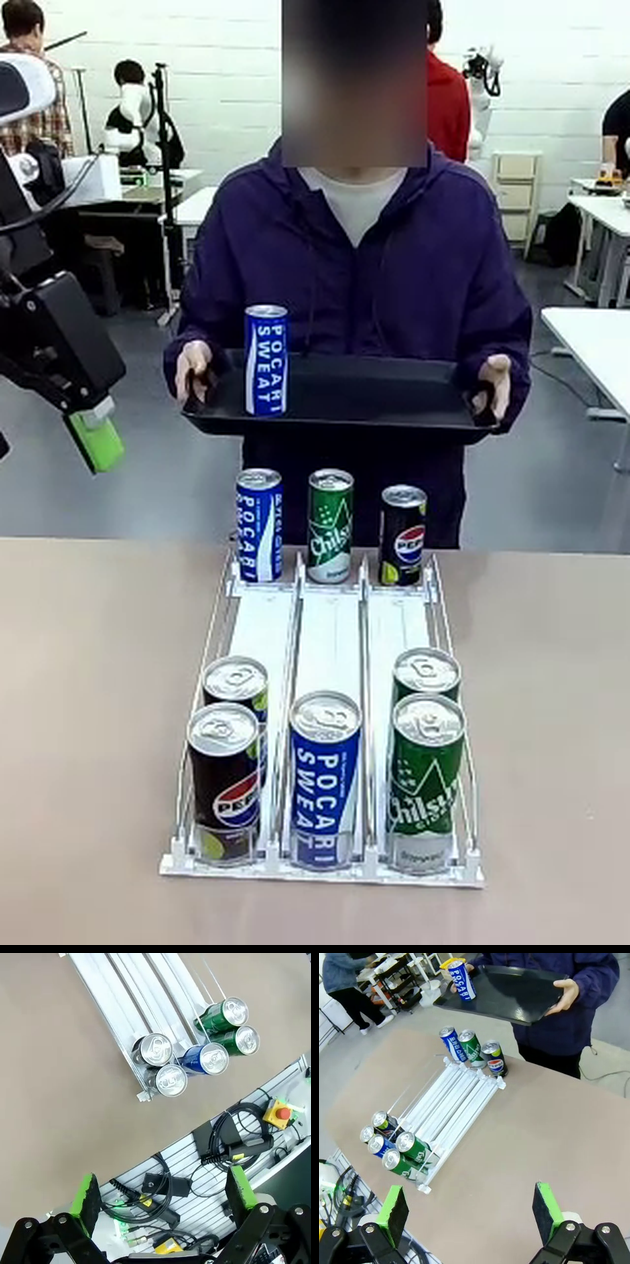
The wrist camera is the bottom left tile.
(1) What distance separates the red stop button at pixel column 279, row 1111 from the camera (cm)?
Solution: 63.9 centimeters
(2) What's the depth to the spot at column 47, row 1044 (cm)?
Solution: 42.5 centimeters
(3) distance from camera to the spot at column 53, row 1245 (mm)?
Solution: 92 millimeters
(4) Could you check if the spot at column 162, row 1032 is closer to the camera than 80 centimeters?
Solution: yes
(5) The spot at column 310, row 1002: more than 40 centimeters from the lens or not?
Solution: yes
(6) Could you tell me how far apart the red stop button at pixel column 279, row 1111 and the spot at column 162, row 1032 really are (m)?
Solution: 0.430 meters
